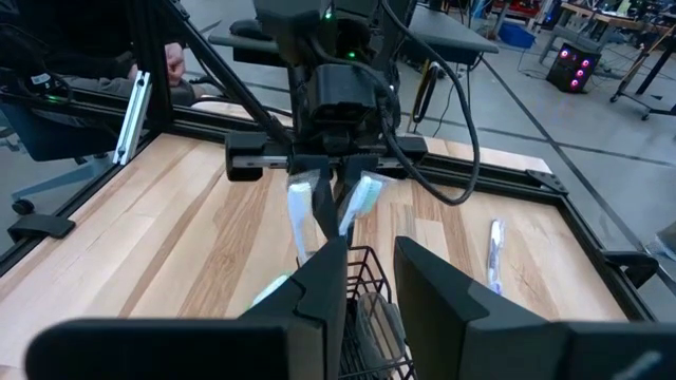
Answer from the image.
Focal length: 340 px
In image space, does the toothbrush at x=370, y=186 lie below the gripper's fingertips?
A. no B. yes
A.

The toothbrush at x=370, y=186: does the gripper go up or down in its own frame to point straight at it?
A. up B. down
B.

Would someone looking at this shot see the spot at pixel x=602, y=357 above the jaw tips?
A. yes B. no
B.

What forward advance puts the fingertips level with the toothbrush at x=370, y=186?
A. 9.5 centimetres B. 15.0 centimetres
B.

